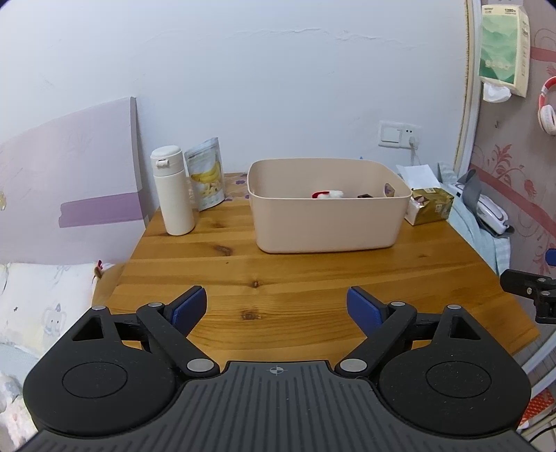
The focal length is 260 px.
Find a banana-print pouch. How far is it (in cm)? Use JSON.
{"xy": [206, 174], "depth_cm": 58.5}
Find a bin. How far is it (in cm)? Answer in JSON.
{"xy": [327, 223], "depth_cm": 41.5}
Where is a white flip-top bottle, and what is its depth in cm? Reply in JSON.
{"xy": [173, 190], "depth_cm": 46.5}
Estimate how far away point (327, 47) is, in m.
0.63
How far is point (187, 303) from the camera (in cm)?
11.2
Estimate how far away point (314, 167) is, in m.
0.57
